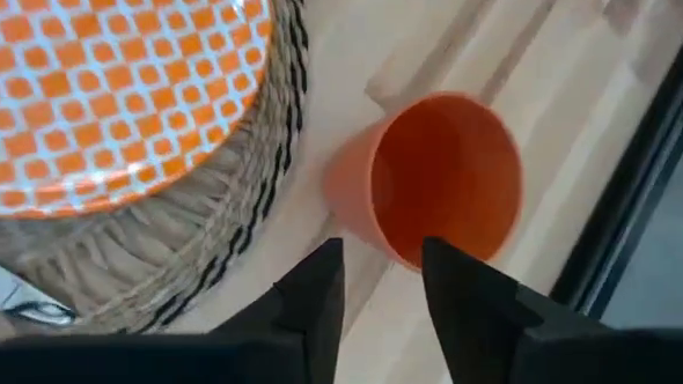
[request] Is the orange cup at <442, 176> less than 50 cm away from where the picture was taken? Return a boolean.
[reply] True
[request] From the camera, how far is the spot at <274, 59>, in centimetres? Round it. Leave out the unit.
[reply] 23
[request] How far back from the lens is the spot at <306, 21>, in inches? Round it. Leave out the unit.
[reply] 10
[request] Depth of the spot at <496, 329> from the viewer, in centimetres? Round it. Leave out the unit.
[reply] 6
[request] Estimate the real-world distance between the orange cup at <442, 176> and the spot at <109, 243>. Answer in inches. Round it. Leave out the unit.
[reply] 8
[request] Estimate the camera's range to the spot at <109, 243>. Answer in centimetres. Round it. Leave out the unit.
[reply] 20
